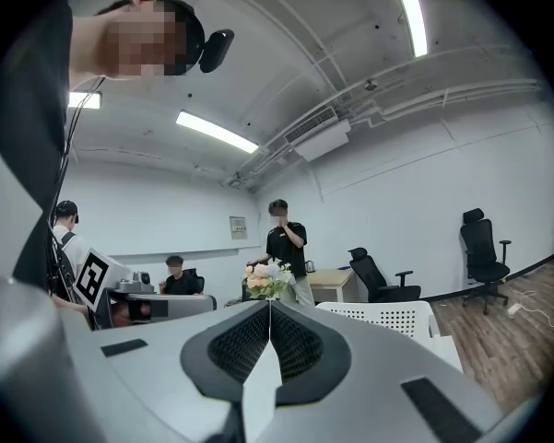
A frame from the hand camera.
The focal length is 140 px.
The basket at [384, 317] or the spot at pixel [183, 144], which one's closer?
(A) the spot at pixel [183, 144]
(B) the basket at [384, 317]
B
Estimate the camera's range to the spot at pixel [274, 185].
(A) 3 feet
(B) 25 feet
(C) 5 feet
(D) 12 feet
D
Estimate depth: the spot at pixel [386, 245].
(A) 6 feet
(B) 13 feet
A
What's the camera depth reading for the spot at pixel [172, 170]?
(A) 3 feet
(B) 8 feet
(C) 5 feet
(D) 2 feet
B
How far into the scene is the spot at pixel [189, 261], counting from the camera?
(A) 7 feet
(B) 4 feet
A
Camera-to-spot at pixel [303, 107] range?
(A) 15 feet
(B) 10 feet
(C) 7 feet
C
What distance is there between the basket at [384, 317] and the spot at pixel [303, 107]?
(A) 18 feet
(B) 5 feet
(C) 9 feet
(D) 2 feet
C
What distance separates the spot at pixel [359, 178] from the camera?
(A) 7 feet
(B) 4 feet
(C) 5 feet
A
